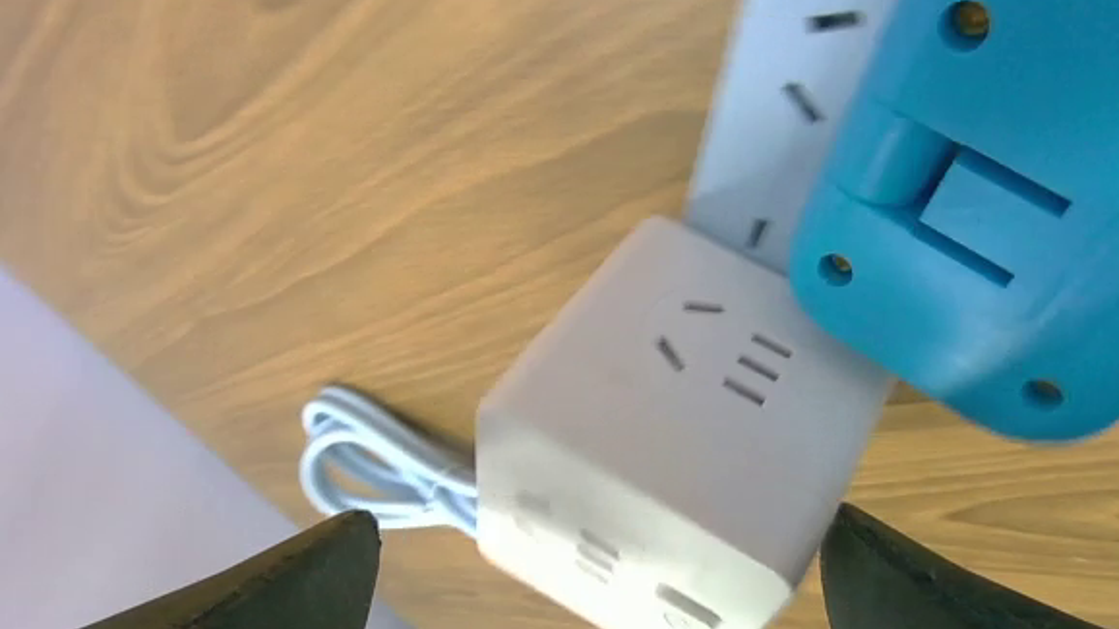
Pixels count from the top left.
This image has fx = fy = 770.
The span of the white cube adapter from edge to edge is 5.7 cm.
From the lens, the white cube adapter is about 12.4 cm away.
